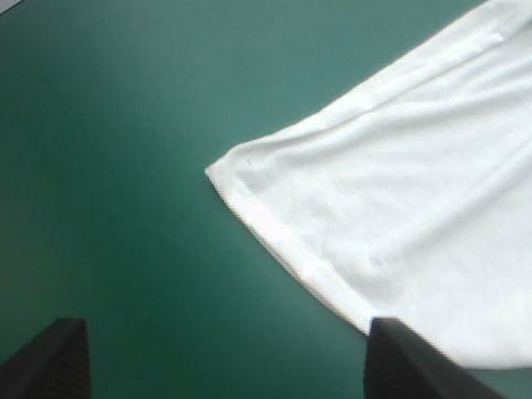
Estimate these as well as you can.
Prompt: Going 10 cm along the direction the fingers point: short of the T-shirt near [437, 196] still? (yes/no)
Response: Yes.

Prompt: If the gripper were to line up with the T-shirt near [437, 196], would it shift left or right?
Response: Right.

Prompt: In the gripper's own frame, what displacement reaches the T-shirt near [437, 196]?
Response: Right 15.1 cm, down 5.4 cm and forward 26.3 cm.

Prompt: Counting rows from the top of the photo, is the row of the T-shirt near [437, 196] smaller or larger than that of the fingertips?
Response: Smaller.

